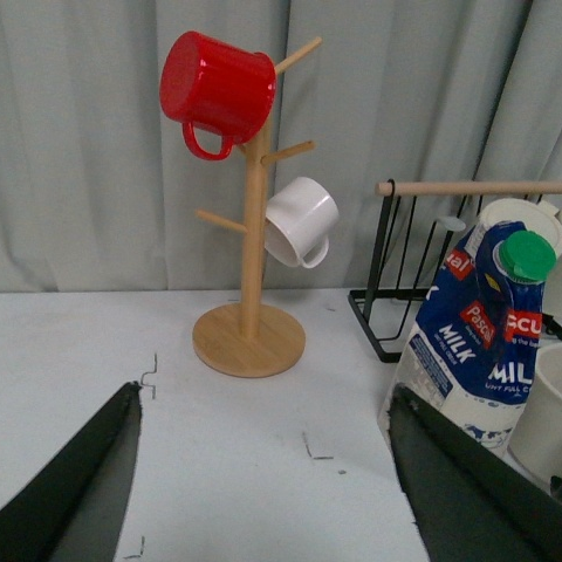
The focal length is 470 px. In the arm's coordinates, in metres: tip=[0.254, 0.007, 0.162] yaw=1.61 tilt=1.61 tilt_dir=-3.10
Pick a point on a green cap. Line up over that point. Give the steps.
Green cap: at (526, 254)
Where the gripper would land: below the image
Offset right in the image ≈ 0.177 m
Offset up in the image ≈ 0.172 m
Image right, in the arm's axes = (cos(yaw), sin(yaw)) = (cos(1.61), sin(1.61)) = (-0.039, 0.999)
Image up, in the arm's axes = (-sin(yaw), cos(yaw)) = (-0.999, -0.039)
Move = offset right × image right + offset up × image up = 0.177 × (-0.039, 0.999) + 0.172 × (-0.999, -0.039) = (-0.179, 0.170) m
New position = tip + move = (0.254, 0.007) + (-0.179, 0.170) = (0.075, 0.177) m
Length of the move = √((-0.179)² + 0.170²) = 0.247 m
Lined up before the move (within 0.02 m)? 0.247 ≥ 0.02, so no
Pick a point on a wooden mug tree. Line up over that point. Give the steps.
Wooden mug tree: at (248, 338)
Where the gripper would land: below the image
Offset right in the image ≈ 0.036 m
Offset up in the image ≈ 0.348 m
Image right, in the arm's axes = (cos(yaw), sin(yaw)) = (cos(1.61), sin(1.61)) = (-0.039, 0.999)
Image up, in the arm's axes = (-sin(yaw), cos(yaw)) = (-0.999, -0.039)
Move = offset right × image right + offset up × image up = 0.036 × (-0.039, 0.999) + 0.348 × (-0.999, -0.039) = (-0.349, 0.022) m
New position = tip + move = (0.254, 0.007) + (-0.349, 0.022) = (-0.095, 0.029) m
Length of the move = √((-0.349)² + 0.022²) = 0.350 m
Lined up before the move (within 0.02 m)? 0.350 ≥ 0.02, so no
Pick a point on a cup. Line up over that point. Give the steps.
Cup: at (217, 88)
Where the gripper would land: below the image
Offset right in the image ≈ -0.007 m
Offset up in the image ≈ 0.288 m
Image right, in the arm's axes = (cos(yaw), sin(yaw)) = (cos(1.61), sin(1.61)) = (-0.039, 0.999)
Image up, in the arm's axes = (-sin(yaw), cos(yaw)) = (-0.999, -0.039)
Move = offset right × image right + offset up × image up = -0.007 × (-0.039, 0.999) + 0.288 × (-0.999, -0.039) = (-0.287, -0.018) m
New position = tip + move = (0.254, 0.007) + (-0.287, -0.018) = (-0.033, -0.011) m
Length of the move = √((-0.287)² + (-0.018)²) = 0.288 m
Lined up before the move (within 0.02 m)? 0.288 ≥ 0.02, so no
